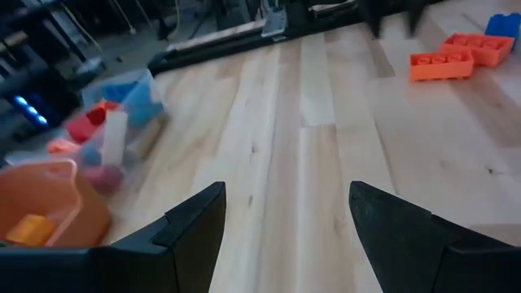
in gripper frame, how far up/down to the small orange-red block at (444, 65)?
up by 43 millimeters
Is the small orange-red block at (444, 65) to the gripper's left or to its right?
right
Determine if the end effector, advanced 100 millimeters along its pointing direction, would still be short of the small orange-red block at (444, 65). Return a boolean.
true
